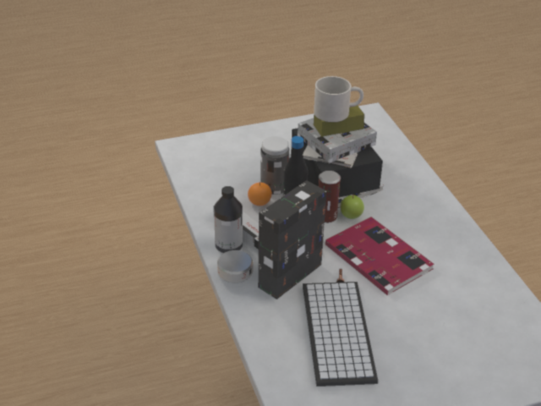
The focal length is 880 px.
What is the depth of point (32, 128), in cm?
384.9
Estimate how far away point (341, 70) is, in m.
4.294
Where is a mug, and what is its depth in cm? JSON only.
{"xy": [334, 98], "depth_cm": 219.6}
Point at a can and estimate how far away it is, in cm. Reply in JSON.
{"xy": [235, 266], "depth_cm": 206.4}
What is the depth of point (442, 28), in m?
4.664
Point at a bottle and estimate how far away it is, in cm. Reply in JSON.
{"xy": [228, 222], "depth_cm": 208.9}
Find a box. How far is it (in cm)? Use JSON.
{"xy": [291, 238], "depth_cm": 195.6}
